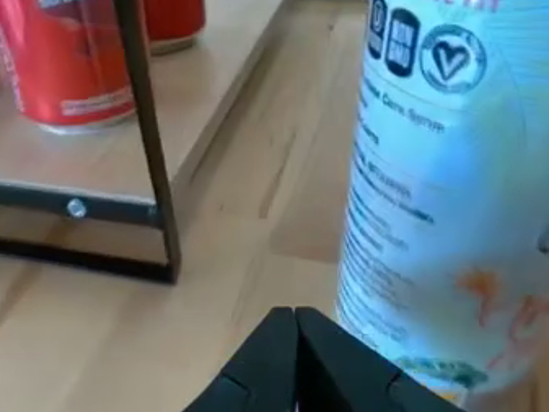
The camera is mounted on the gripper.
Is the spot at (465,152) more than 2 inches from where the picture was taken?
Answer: Yep
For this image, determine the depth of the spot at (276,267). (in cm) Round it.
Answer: Approximately 23 centimetres.
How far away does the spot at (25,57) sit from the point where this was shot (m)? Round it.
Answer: Its depth is about 0.21 metres.
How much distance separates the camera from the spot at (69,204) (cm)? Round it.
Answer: The camera is 21 centimetres from the spot at (69,204).
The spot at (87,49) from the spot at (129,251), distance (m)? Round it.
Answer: Around 0.09 metres, point to point.
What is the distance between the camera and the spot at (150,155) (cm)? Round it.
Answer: About 18 centimetres from the camera.
